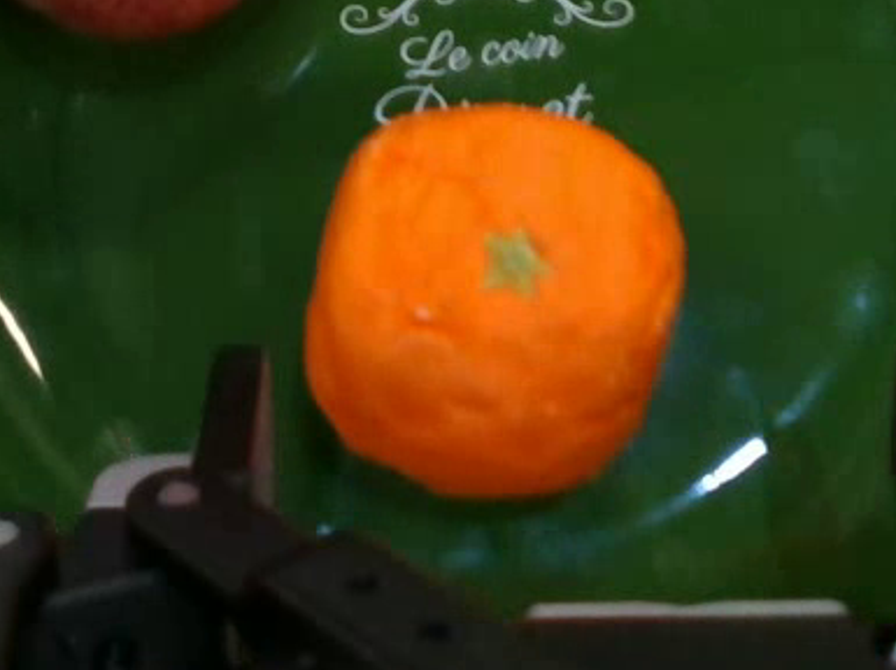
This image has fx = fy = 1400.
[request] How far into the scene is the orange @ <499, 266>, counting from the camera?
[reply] 200 millimetres
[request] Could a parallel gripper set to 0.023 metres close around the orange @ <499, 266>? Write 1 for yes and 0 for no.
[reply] 0
